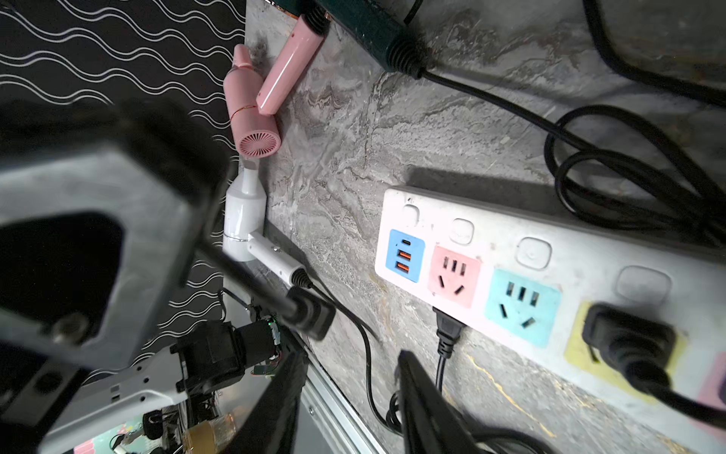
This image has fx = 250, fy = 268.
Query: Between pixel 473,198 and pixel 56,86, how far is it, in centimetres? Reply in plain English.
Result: The actual distance between pixel 56,86 and pixel 473,198 is close to 61.7 cm.
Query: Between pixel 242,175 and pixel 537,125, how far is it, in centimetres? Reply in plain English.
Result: The actual distance between pixel 537,125 and pixel 242,175 is close to 38.4 cm.
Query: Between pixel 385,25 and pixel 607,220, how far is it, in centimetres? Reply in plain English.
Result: The actual distance between pixel 607,220 and pixel 385,25 is close to 19.9 cm.
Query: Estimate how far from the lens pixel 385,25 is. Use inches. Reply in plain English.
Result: Pixel 385,25 has a depth from the camera of 8.2 in.
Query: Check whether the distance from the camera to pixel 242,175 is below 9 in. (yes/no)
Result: no
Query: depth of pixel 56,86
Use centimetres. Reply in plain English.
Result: Pixel 56,86 has a depth from the camera of 39.4 cm.
